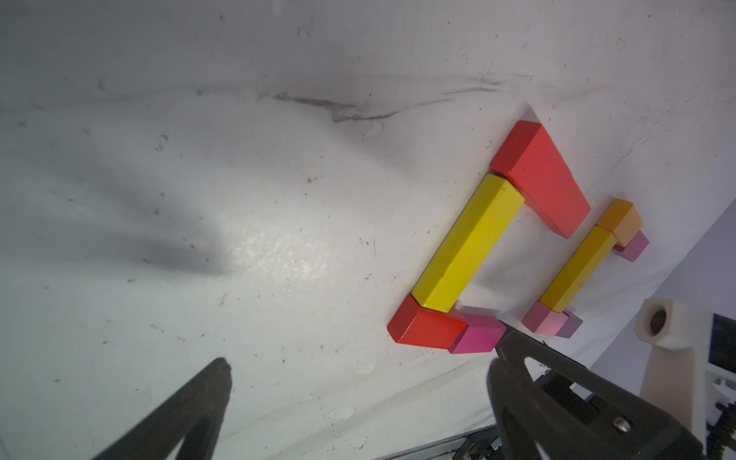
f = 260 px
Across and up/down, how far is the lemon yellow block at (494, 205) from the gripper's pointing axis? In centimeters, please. Go 7.9 cm right and 2.9 cm up.
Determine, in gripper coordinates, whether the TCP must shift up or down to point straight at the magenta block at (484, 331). Go down.
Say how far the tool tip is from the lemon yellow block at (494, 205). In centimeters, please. About 11.7 cm.
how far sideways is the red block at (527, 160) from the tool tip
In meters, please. I'd say 0.096 m right.
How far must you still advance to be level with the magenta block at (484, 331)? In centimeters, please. 9.7 cm.
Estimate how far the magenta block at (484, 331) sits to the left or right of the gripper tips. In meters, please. Approximately 0.105 m right.
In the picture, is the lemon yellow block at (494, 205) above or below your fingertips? In the picture, the lemon yellow block at (494, 205) is above the fingertips.
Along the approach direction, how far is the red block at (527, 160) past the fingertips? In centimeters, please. Something like 8.7 cm.
